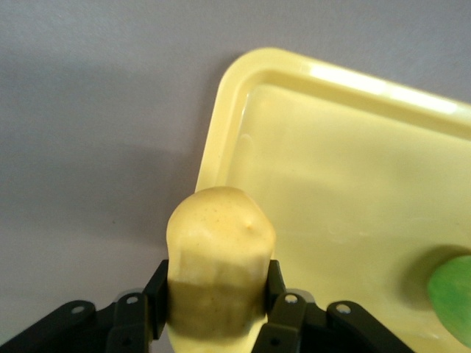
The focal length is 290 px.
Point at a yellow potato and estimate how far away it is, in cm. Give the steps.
Pixel: (219, 234)
Opposite edges: (168, 269), (267, 269)
Size in pixels = 267 - 168 = 99 px
Actual size ≈ 4.6 cm
Distance = focal length · actual size / size in pixels = 290 · 4.6 / 99 = 13.5 cm
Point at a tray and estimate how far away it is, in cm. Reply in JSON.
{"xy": [354, 159], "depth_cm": 25.1}
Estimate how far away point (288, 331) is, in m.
0.089
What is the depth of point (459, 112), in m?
0.223
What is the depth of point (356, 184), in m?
0.258
